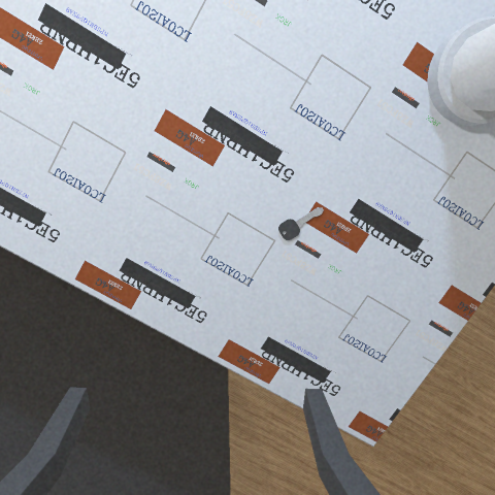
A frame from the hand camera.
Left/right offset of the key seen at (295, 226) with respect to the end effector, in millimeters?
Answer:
80 millimeters right
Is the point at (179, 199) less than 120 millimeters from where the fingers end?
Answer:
No
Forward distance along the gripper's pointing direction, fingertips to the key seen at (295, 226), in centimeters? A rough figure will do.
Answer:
25 centimeters
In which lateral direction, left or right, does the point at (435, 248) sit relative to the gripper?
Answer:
Right
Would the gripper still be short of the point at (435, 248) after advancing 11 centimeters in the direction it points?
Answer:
Yes
